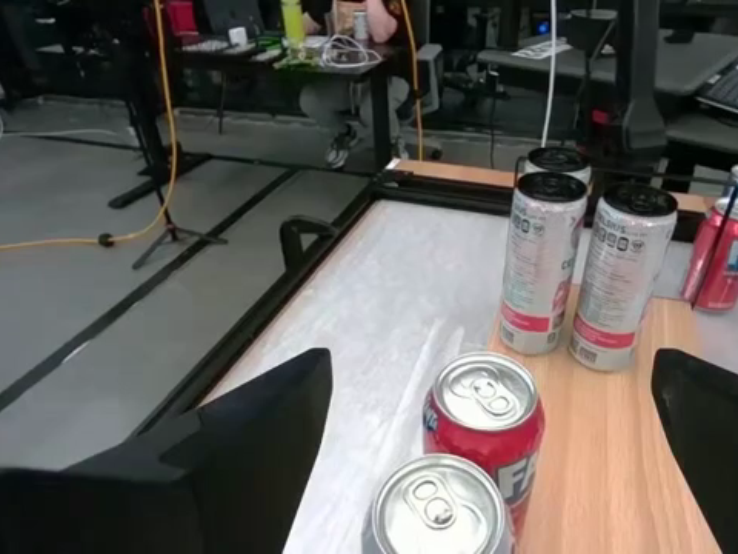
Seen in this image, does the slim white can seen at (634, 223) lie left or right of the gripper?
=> right
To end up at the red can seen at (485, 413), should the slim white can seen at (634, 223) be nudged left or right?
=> left
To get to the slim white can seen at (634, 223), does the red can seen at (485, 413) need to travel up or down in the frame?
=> up
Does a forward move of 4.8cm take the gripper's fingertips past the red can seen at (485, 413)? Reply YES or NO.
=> NO
